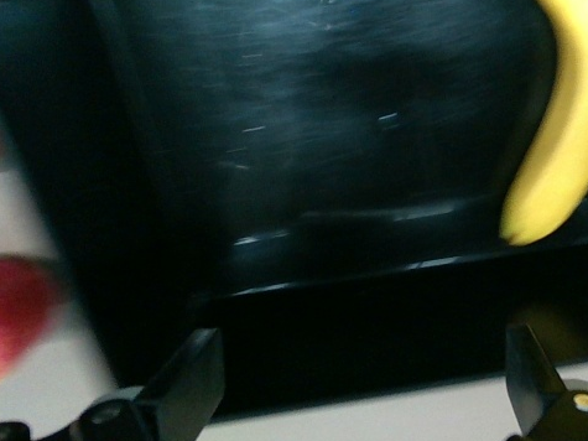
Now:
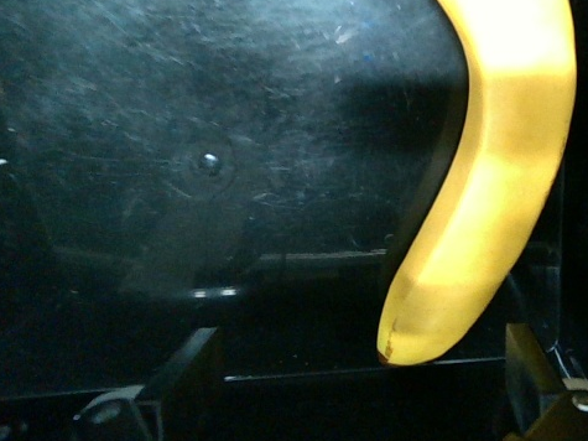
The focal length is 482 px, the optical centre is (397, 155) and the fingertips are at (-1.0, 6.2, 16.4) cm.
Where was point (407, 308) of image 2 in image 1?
[532, 201]
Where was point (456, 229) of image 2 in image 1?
[563, 149]
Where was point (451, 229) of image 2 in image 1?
[563, 147]
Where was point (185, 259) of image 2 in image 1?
[371, 187]
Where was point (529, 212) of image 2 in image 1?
out of view
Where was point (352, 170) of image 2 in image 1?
[485, 117]
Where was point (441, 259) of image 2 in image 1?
[555, 167]
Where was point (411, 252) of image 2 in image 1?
[521, 172]
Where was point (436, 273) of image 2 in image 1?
[552, 176]
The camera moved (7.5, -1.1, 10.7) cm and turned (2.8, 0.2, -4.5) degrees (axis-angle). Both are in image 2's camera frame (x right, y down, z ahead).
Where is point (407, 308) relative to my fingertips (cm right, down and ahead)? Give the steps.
Same point in image 1: (532, 201)
Lens distortion: small
Without the rotation = (532, 201) rotated by (-2.8, -0.2, 4.5) degrees = (526, 235)
Disparity in x = 526 − 407 = 119 px
Pixels from centre = 526 − 397 = 129 px
Depth = (focal length × move right − pixels from centre × move ahead) ÷ disparity = (482 × 7.5 − 129 × 10.7) ÷ 119 = (3615 − 1380.3) ÷ 119 = 2234.7 ÷ 119 = 18.8 cm
Right of the camera = (x − centre x) × depth ÷ focal length = (407 − 397) × 18.8 ÷ 482 = 0.4 cm
Down from the camera = (y − centre y) × depth ÷ focal length = (308 − 155) × 18.8 ÷ 482 = 6.0 cm
From the fingertips = (right, down, depth) − fingertips = (0.4, 6.0, 18.8) − (-1.0, 6.2, 16.4) = (1.4, -0.2, 2.4) cm
Between the fingers? no
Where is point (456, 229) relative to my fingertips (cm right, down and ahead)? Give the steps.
Same point in image 1: (563, 149)
Lens distortion: small
Without the rotation = (563, 149) rotated by (-2.8, -0.2, 4.5) degrees = (560, 186)
Disparity in x = 560 − 456 = 104 px
Pixels from centre = 560 − 397 = 163 px
Depth = (focal length × move right − pixels from centre × move ahead) ÷ disparity = (482 × 7.5 − 163 × 10.7) ÷ 104 = (3615 − 1744.1) ÷ 104 = 1870.9 ÷ 104 = 18.0 cm
Right of the camera = (x − centre x) × depth ÷ focal length = (456 − 397) × 18.0 ÷ 482 = 2.2 cm
Down from the camera = (y − centre y) × depth ÷ focal length = (229 − 155) × 18.0 ÷ 482 = 2.8 cm
From the fingertips = (right, down, depth) − fingertips = (2.2, 2.8, 18.0) − (-1.0, 6.2, 16.4) = (3.2, -3.4, 1.6) cm
Between the fingers? no
